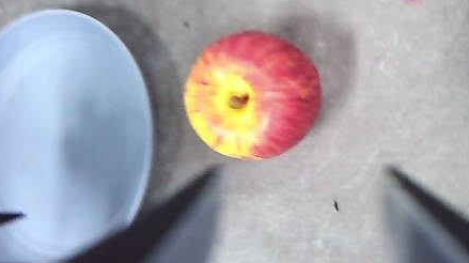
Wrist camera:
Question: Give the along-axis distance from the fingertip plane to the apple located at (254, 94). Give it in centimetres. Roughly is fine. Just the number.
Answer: 12

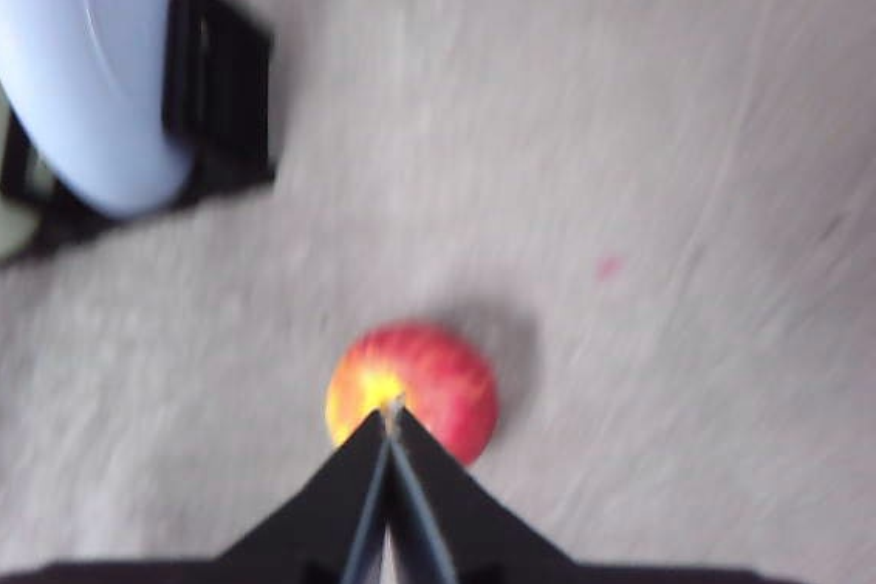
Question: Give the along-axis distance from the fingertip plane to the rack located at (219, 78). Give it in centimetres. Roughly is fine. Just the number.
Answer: 33

